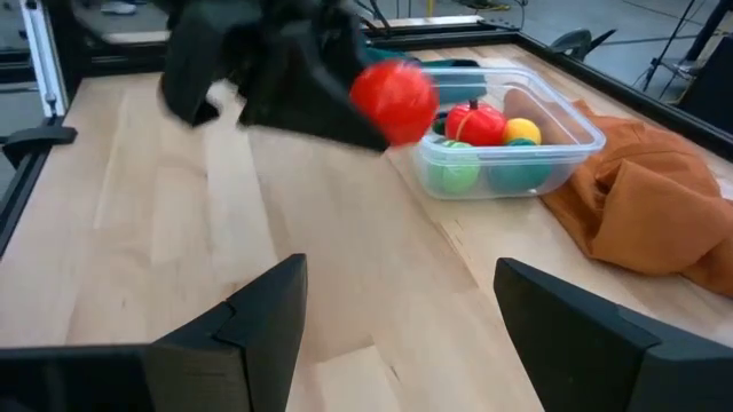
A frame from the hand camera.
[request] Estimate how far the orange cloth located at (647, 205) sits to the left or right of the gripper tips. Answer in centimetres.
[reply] 20.7 centimetres to the right
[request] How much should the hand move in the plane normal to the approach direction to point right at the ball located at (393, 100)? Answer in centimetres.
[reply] 0.5 centimetres to the right / 4.0 centimetres up
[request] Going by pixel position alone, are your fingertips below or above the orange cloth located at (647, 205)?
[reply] below
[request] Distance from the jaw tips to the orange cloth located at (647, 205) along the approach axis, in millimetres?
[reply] 173 millimetres
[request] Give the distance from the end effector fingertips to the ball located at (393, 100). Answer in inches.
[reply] 4.9 inches
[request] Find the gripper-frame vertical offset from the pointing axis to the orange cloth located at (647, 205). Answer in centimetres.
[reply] 4.1 centimetres down
